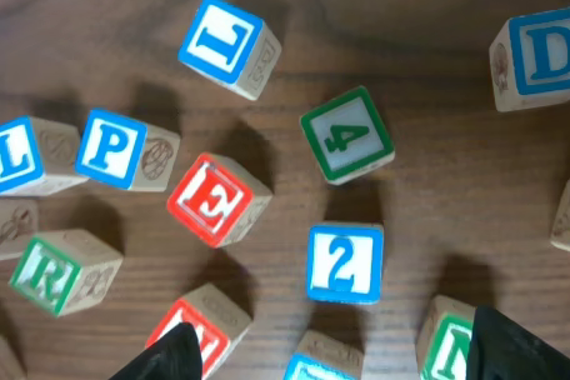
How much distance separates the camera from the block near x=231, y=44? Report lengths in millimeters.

170 mm

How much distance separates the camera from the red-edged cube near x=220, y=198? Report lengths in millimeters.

171 mm

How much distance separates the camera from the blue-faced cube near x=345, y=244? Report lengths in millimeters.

162 mm

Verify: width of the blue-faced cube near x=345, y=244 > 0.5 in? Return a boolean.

true

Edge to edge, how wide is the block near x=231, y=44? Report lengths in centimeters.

3.9 cm

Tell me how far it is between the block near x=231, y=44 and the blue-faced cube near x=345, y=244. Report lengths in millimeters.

96 mm

